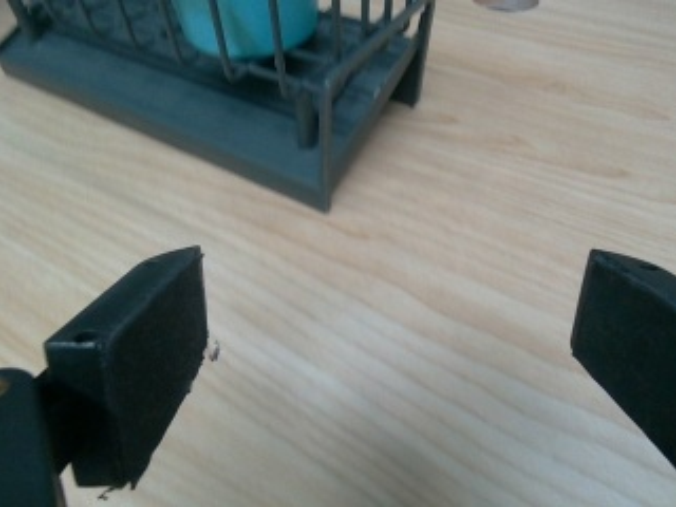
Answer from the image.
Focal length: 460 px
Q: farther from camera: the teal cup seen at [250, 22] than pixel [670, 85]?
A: no
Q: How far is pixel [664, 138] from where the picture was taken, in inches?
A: Depth: 8.9 in.
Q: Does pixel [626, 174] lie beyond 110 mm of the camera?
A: yes
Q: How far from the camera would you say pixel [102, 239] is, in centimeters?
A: 19.2 cm or so.
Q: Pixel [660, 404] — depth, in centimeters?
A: The camera is 6.9 cm from pixel [660, 404].
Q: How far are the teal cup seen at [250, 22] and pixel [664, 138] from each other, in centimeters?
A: 20.6 cm or so.
